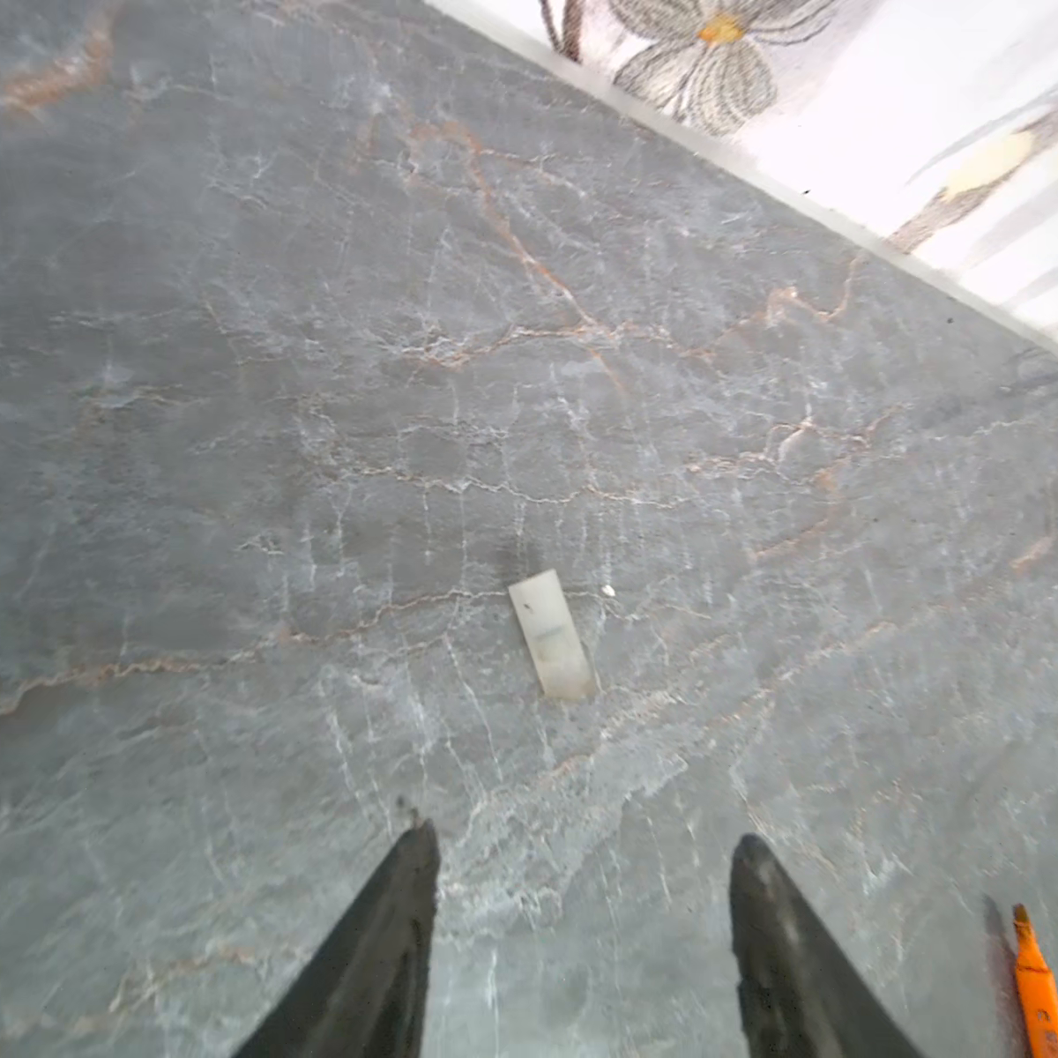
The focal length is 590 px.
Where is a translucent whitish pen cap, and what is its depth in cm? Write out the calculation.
Position in the image: (539, 597)
Endpoints: (530, 578), (575, 699)
Size in pixels = sqrt((575 - 530)^2 + (699 - 578)^2) = 129 px
Physical size: about 3.9 cm
Distance from the camera = focal length * physical size / size in pixels = 590 * 3.9 / 129 = 17.8 cm
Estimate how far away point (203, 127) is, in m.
0.158
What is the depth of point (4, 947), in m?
0.111
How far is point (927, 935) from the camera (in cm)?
25.7
